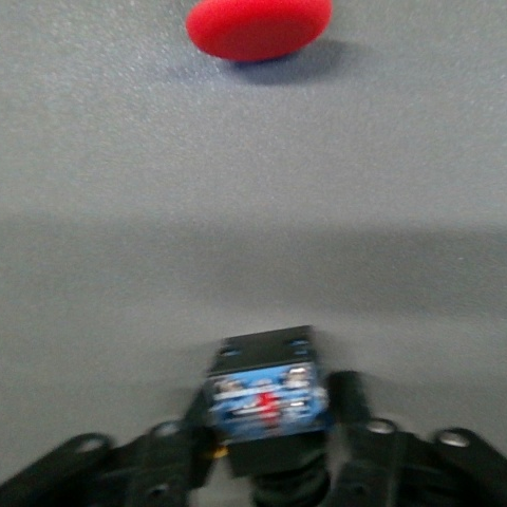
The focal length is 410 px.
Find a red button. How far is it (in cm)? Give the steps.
Position in the image: (240, 31)
Edge pixels: (187, 30), (323, 30)
Span in the image = 323 - 187 = 136 px
Actual span ~ 3.7 cm
Distance from the camera = focal length * actual span / span in the image = 410 * 3.7 / 136 = 11.2 cm
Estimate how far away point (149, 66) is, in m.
0.13
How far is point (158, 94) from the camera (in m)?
0.13
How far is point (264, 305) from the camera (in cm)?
14.5
